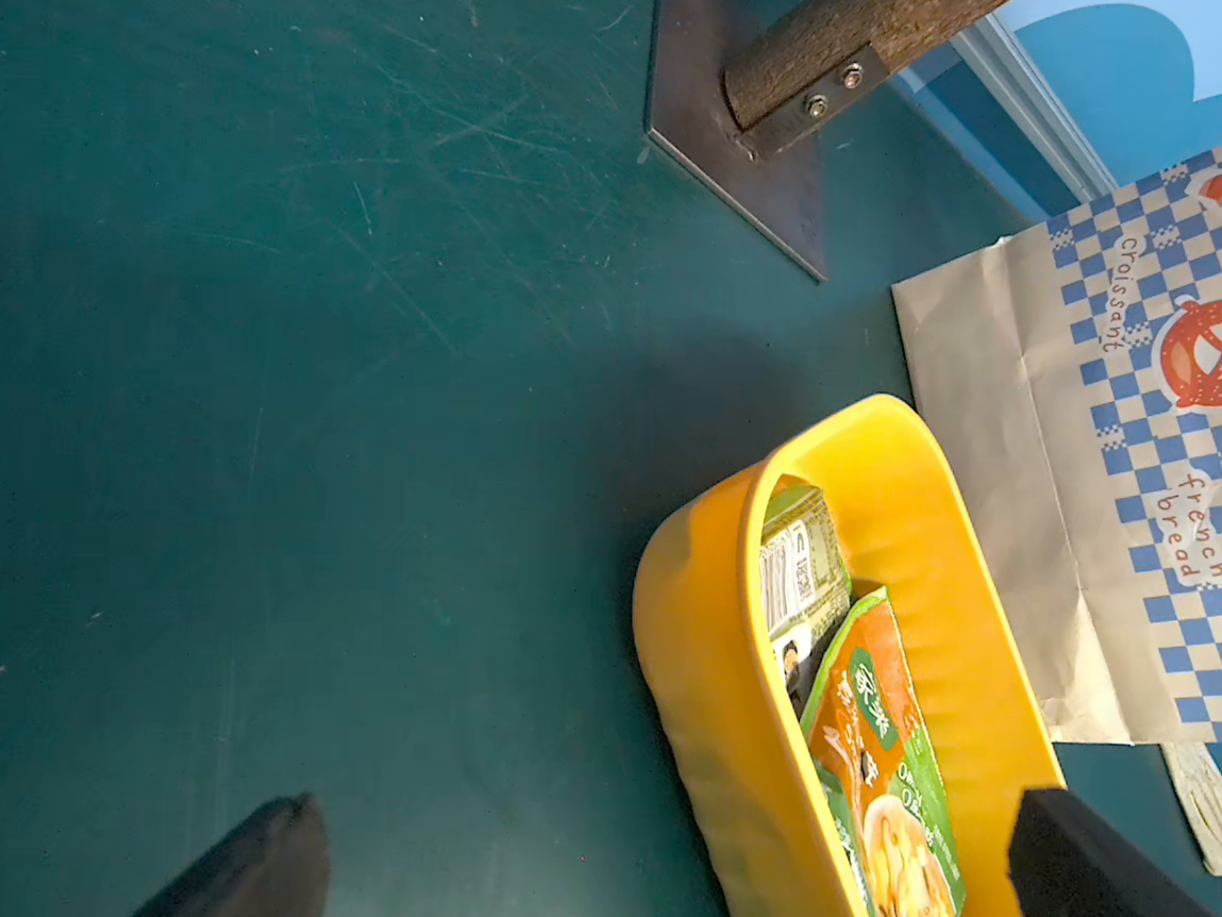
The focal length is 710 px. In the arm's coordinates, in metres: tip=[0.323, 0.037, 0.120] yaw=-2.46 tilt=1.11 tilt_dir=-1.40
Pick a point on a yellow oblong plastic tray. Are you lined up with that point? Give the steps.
Yellow oblong plastic tray: pixel (875, 465)
Going straight down, the gripper lands at: (346, 772)
Gap right in the image ≈ 0.186 m
Gap up in the image ≈ 0.104 m
Image right, in the arm's axes = (cos(yaw), sin(yaw)) = (cos(-2.46), sin(-2.46)) = (-0.777, -0.630)
Image up, in the arm's axes = (-sin(yaw), cos(yaw)) = (0.630, -0.777)
Move = gap right * image right + gap up * image up = 0.186 * (-0.777, -0.630) + 0.104 * (0.630, -0.777) = (-0.079, -0.198) m
New position = tip + move = (0.323, 0.037) + (-0.079, -0.198) = (0.244, -0.161) m
Length of the move = sqrt((-0.079)^2 + (-0.198)^2) = 0.213 m
Lined up (within 0.02 m)? 0.213 >= 0.02, so no
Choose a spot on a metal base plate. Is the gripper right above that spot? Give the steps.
Metal base plate: pixel (705, 27)
Going straight down, the gripper lands at: (346, 772)
Gap right in the image ≈ 0.117 m
Gap up in the image ≈ 0.312 m
Image right, in the arm's axes = (cos(yaw), sin(yaw)) = (cos(-2.46), sin(-2.46)) = (-0.777, -0.630)
Image up, in the arm's axes = (-sin(yaw), cos(yaw)) = (0.630, -0.777)
Move = gap right * image right + gap up * image up = 0.117 * (-0.777, -0.630) + 0.312 * (0.630, -0.777) = (0.106, -0.316) m
New position = tip + move = (0.323, 0.037) + (0.106, -0.316) = (0.429, -0.279) m
Length of the move = sqrt(0.106^2 + (-0.316)^2) = 0.333 m
Lined up (within 0.02 m)? 0.333 >= 0.02, so no
